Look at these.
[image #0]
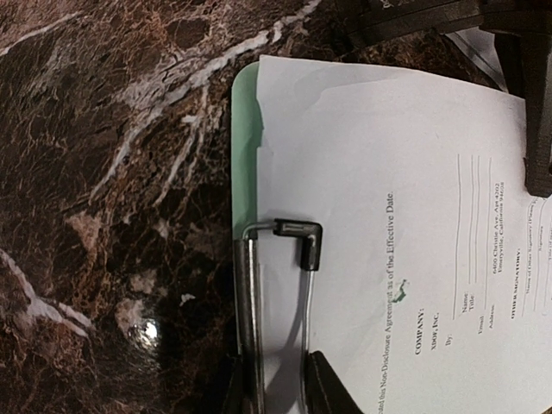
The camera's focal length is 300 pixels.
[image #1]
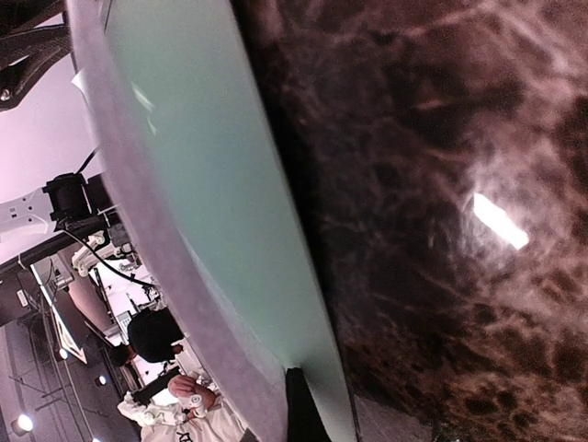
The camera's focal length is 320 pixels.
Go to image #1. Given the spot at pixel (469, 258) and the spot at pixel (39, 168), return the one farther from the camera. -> The spot at pixel (39, 168)
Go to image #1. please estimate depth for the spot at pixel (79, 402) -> Roughly 113 inches
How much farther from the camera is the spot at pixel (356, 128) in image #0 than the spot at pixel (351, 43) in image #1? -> 3 inches
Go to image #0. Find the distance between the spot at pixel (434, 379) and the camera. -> Roughly 4 inches
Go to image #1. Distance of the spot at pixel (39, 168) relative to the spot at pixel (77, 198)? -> Roughly 10 inches
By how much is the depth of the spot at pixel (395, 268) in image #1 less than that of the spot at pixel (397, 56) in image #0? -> 3 inches
